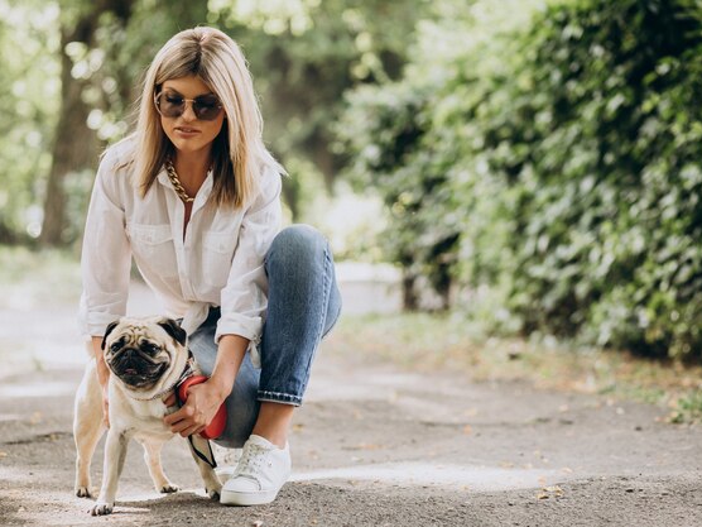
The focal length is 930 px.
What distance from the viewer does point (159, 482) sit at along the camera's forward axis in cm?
359

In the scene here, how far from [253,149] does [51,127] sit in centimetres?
3001

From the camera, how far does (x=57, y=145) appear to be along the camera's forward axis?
19350mm

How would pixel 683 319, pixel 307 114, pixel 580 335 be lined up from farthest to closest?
1. pixel 307 114
2. pixel 580 335
3. pixel 683 319

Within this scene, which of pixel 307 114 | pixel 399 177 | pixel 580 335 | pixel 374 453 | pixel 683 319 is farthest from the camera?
pixel 307 114

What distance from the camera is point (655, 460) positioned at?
4.11 metres

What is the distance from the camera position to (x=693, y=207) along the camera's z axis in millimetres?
6168

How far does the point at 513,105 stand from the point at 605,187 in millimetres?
1444

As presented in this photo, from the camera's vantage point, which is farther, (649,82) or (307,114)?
(307,114)

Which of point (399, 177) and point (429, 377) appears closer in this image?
point (429, 377)

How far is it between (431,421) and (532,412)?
0.67 meters

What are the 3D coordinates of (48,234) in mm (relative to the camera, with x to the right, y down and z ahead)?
(-6545, -628, 20097)

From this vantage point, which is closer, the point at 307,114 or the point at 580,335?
the point at 580,335

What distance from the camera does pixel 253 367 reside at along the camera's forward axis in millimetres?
3521

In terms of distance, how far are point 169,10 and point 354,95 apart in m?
4.62

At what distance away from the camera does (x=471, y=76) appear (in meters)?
9.06

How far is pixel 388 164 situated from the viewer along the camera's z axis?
37.1ft

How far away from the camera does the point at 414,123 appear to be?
11.0 m

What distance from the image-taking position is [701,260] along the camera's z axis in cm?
621

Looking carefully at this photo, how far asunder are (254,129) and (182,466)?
1659 mm

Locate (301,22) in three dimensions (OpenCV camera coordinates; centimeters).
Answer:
(-127, -614, 2370)

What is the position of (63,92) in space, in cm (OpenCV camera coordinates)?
(-615, -365, 1988)

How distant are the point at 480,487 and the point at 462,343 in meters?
5.43
